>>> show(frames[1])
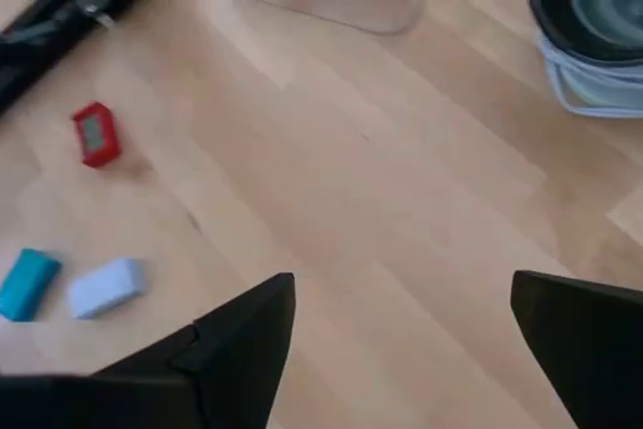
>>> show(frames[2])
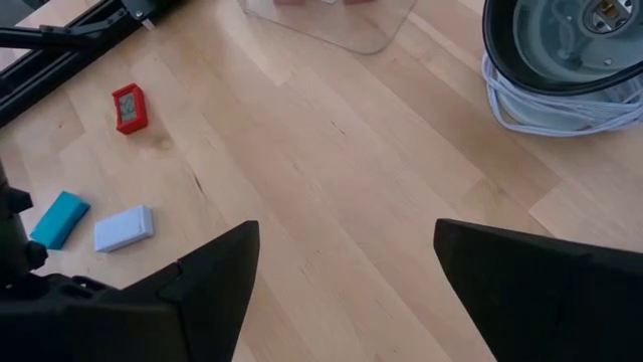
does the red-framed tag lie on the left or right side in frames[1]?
left
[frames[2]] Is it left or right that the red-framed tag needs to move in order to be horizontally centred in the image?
right
